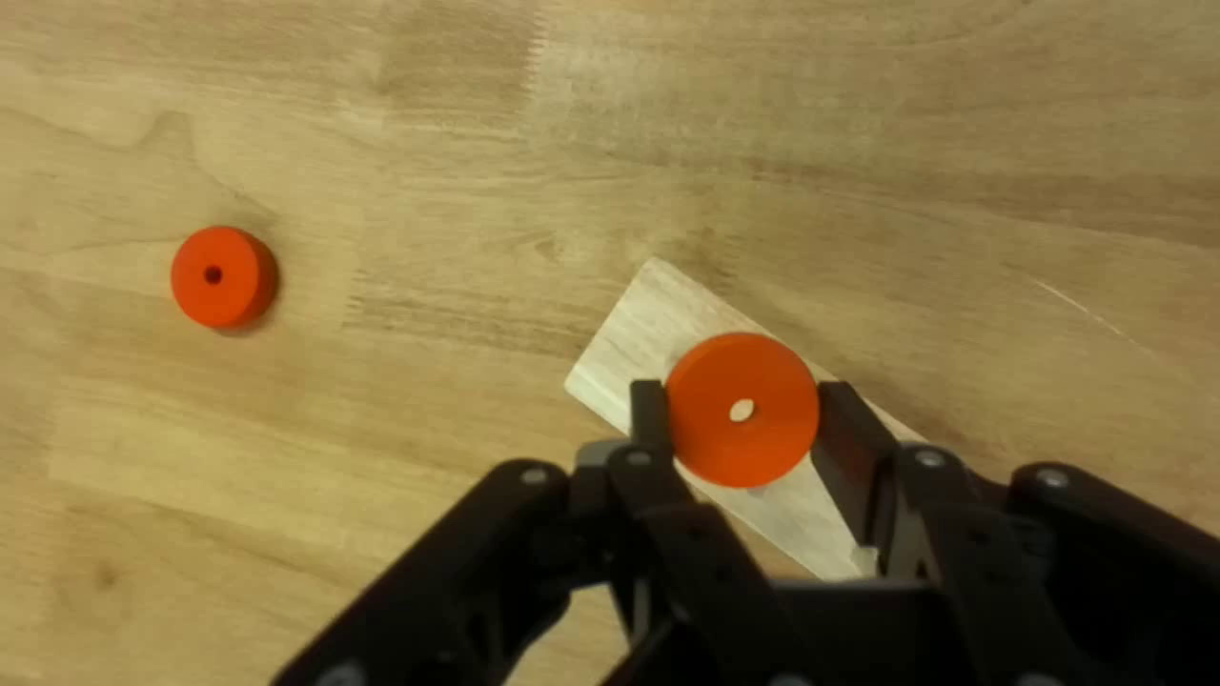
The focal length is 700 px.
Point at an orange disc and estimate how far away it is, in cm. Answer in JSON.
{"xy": [739, 441], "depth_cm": 16.6}
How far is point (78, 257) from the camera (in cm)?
27.4
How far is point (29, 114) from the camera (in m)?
0.28
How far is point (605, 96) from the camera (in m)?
0.25
